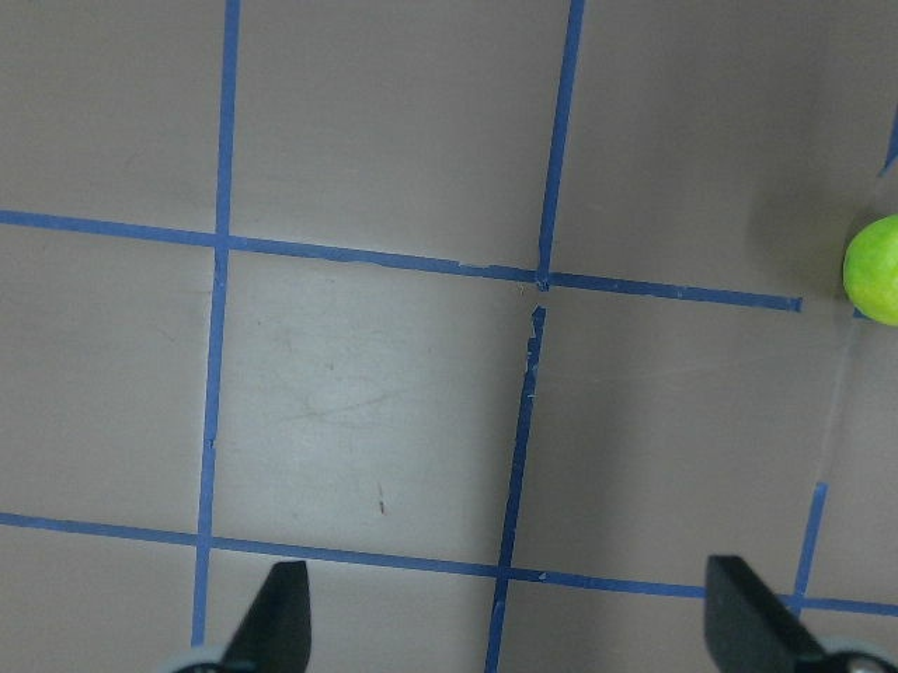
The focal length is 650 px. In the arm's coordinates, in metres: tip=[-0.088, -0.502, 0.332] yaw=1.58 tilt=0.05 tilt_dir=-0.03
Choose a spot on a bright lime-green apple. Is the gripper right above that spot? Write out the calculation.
Bright lime-green apple: pixel (872, 258)
Going straight down, the gripper lands at: (470, 346)
Offset right in the picture ~ 0.272 m
Offset up in the picture ~ 0.067 m
Picture right, in the arm's axes = (cos(yaw), sin(yaw)) = (cos(1.58), sin(1.58)) = (-0.009, 1.000)
Picture up, in the arm's axes = (-sin(yaw), cos(yaw)) = (-1.000, -0.009)
Move = offset right * picture right + offset up * picture up = 0.272 * (-0.009, 1.000) + 0.067 * (-1.000, -0.009) = (-0.069, 0.271) m
Goal = tip + move = (-0.088, -0.502) + (-0.069, 0.271) = (-0.157, -0.231) m
Length of the move = sqrt((-0.069)**2 + 0.271**2) = 0.280 m
Lined up (within 0.02 m)? 0.280 >= 0.02, so no
